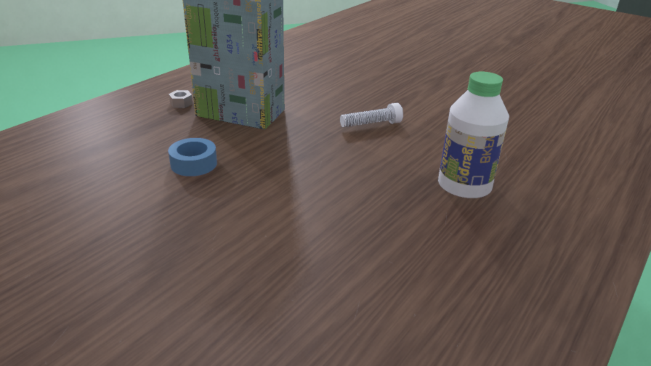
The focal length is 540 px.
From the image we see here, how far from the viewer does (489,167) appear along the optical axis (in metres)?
0.53

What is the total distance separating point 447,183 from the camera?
551mm

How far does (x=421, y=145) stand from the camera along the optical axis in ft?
2.08

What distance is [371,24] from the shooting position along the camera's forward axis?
1.03m

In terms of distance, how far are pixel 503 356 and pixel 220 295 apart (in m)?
0.21

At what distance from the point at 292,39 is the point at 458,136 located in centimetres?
50.5

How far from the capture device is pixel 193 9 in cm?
60.5

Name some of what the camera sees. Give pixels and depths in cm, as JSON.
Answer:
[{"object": "bolt", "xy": [373, 116], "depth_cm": 66.1}, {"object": "nut", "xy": [180, 99], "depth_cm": 69.3}, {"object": "bottle", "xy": [474, 138], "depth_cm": 51.0}]

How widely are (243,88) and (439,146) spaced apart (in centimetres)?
24.0

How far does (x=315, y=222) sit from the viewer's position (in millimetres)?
504

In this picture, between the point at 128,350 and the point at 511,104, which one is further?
the point at 511,104

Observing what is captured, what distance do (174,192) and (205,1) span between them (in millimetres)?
217

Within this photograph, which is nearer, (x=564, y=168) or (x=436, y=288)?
(x=436, y=288)

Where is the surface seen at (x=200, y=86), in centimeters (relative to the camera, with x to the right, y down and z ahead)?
(-15.1, -11.6, 65.6)

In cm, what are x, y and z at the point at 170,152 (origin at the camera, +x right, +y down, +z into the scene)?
(-16.2, -3.2, 56.6)

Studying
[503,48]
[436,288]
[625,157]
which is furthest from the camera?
[503,48]

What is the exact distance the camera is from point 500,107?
0.51 m

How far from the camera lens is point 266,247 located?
1.550 ft
